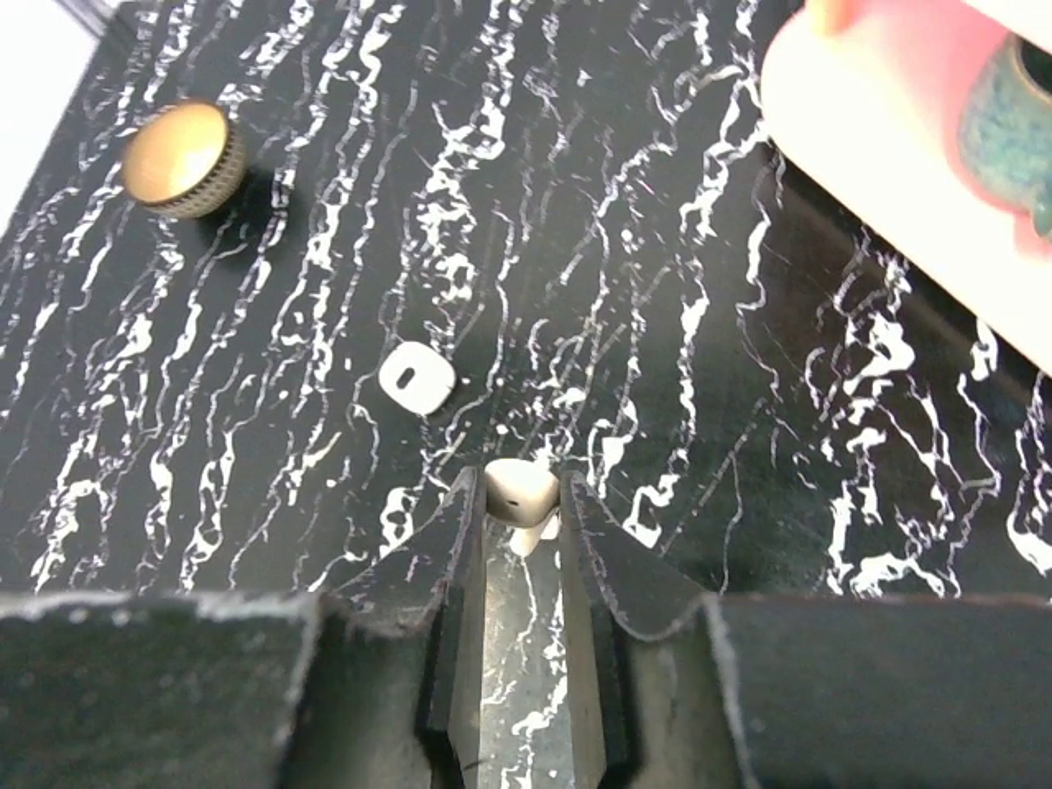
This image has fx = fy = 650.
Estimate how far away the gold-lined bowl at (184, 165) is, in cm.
58.0
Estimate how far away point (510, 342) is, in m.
0.478
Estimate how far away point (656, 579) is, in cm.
8.6
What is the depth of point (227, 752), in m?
0.029
